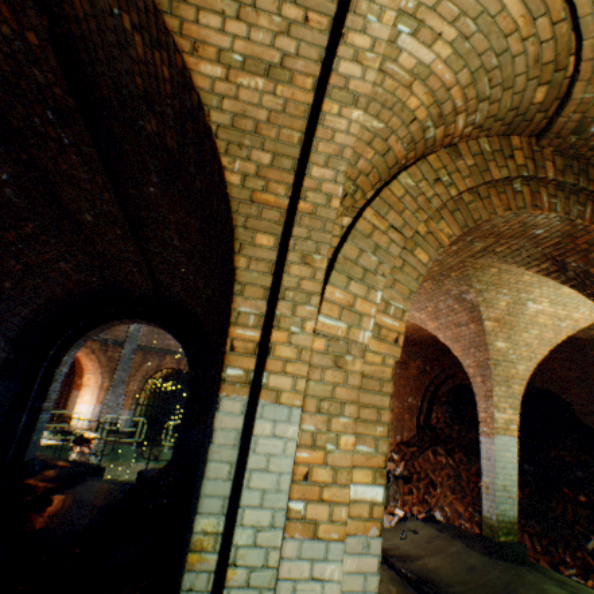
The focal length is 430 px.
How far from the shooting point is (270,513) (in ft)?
8.62

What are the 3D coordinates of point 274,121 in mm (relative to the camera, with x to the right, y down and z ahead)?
(-148, -1201, 2858)

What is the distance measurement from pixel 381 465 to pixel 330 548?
22.3 inches

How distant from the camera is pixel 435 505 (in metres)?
10.7

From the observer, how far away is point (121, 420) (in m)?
25.5

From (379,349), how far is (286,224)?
110 centimetres

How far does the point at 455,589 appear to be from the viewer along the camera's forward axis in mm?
6704

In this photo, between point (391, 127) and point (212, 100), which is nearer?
point (212, 100)

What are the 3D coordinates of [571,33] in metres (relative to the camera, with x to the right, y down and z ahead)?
(1.87, -1.80, 2.54)

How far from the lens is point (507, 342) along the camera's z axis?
25.5ft

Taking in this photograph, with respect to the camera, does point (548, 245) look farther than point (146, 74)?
Yes

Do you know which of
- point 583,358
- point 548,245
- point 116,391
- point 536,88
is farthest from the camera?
point 116,391

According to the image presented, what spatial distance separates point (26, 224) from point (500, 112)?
7.25 metres

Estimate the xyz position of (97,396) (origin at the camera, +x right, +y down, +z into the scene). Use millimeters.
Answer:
(-10244, 5016, 24977)

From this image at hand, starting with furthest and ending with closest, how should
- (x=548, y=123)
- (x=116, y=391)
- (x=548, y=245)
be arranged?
1. (x=116, y=391)
2. (x=548, y=245)
3. (x=548, y=123)

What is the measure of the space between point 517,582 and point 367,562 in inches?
204

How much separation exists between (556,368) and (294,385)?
11.8 metres

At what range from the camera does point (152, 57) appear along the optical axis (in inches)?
121

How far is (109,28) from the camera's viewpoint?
125 inches

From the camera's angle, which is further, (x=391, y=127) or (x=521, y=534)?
(x=521, y=534)

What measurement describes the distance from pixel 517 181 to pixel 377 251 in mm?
1686

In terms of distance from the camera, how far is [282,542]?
259cm

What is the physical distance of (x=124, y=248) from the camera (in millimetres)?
8376
